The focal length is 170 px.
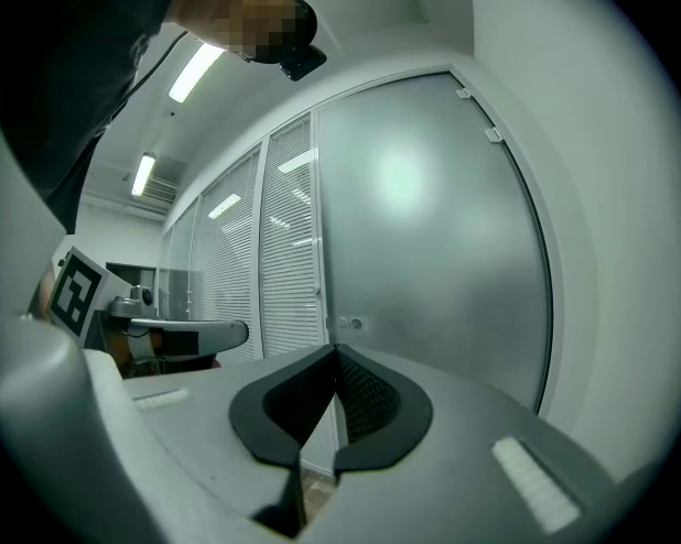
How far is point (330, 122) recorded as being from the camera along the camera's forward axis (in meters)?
0.79

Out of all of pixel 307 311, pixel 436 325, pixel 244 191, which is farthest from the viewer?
pixel 244 191

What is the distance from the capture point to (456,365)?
48.6 centimetres

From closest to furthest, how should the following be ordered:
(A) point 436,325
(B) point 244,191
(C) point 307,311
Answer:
1. (A) point 436,325
2. (C) point 307,311
3. (B) point 244,191

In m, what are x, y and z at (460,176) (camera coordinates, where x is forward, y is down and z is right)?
(0.511, -0.368, 0.470)

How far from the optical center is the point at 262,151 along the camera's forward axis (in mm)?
1012

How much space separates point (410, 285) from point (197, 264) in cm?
182.0

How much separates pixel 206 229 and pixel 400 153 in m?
1.71

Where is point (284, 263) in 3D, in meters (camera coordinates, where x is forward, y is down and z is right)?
(0.834, -0.042, -0.287)

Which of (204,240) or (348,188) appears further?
(204,240)

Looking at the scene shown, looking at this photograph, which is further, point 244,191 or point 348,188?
point 244,191

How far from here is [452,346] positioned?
0.50 metres

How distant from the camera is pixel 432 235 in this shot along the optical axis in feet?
1.82

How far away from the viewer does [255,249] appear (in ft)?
3.04

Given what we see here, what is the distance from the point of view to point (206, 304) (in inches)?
47.05

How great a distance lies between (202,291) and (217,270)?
1.175 feet

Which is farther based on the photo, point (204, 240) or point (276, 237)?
point (204, 240)

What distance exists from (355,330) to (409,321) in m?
0.22

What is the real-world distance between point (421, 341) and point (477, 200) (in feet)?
1.85

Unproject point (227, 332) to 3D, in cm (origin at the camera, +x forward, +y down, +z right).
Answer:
(12.8, 5.4, -10.0)

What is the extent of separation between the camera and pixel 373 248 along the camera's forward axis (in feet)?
2.13

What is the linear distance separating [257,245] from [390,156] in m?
0.85

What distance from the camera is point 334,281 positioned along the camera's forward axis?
712 mm
